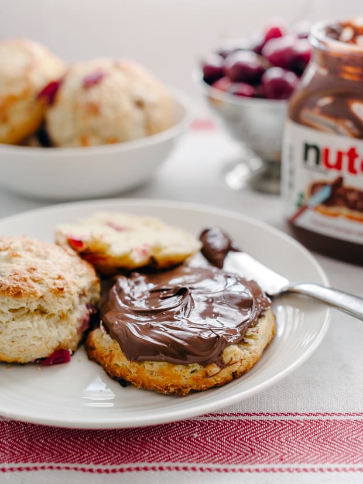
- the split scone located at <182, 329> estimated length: 75 mm.
